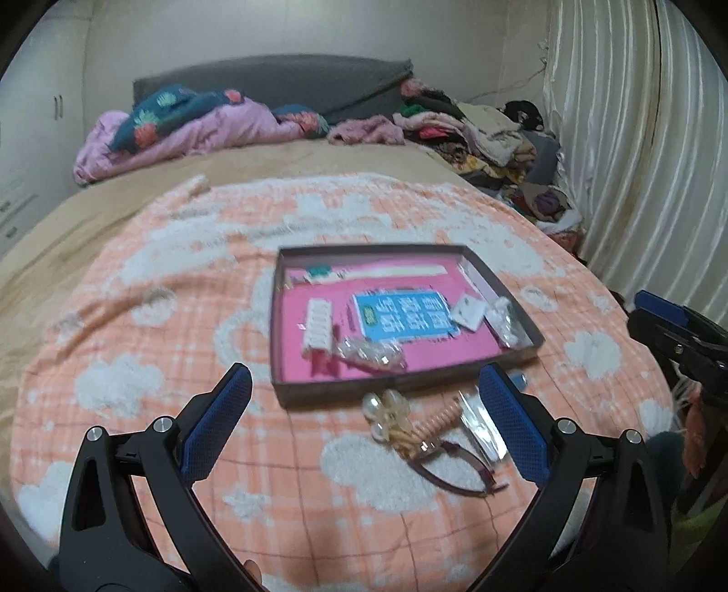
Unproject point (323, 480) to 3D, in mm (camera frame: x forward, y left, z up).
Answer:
(190, 33, -156)

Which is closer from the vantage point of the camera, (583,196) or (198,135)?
(198,135)

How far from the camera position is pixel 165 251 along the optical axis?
0.420 meters

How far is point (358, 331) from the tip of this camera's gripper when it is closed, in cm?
19.1

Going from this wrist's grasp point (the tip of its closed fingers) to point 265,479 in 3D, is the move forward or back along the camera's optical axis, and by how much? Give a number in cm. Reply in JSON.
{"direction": "forward", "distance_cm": 5.1}

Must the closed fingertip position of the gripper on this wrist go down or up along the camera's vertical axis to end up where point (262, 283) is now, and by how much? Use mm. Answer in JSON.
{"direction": "up", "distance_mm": 45}

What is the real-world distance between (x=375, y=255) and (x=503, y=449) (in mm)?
319

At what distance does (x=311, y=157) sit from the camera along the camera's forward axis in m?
1.026

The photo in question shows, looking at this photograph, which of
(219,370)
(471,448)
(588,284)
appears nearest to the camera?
(471,448)

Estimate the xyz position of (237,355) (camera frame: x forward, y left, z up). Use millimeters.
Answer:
(276, 136, -71)

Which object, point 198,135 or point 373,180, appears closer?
point 373,180

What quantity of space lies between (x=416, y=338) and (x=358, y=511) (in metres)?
0.201

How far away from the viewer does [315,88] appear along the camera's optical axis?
5.197 feet

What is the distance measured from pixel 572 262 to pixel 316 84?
1.925m

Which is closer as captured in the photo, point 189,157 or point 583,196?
point 189,157

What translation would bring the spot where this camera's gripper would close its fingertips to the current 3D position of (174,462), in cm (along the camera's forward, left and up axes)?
(-8.2, 4.8, -0.9)

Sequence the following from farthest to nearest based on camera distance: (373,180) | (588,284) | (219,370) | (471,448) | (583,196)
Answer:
(583,196), (373,180), (588,284), (219,370), (471,448)

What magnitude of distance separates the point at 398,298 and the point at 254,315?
187 millimetres

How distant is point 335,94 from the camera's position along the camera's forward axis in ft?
5.373

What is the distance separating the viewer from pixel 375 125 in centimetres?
142.6

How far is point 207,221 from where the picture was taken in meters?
0.513

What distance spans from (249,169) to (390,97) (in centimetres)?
143.5

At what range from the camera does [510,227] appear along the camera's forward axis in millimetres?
633

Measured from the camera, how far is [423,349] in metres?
0.308

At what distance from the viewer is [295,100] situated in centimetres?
159.4

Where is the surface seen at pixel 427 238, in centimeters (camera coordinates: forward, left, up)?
(53.5, -12.5, 10.1)

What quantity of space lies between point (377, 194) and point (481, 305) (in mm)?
463
